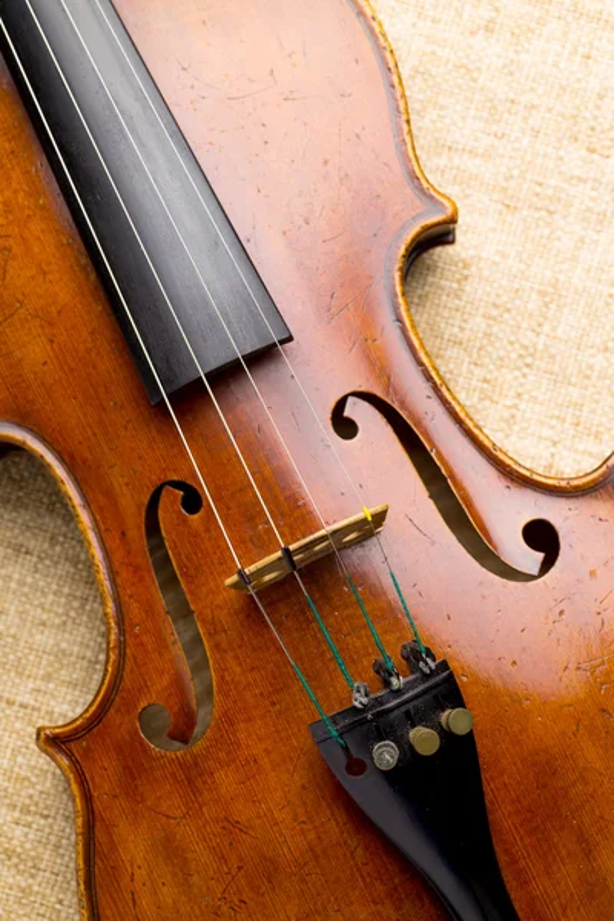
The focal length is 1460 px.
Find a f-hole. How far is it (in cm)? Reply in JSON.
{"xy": [181, 625], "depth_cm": 39.6}
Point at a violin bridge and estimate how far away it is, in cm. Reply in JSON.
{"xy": [310, 550], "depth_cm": 37.8}
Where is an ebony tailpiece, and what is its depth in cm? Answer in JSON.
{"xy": [424, 791], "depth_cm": 36.2}
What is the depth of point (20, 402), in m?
0.407
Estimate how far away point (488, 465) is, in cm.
39.3
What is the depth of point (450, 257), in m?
0.479
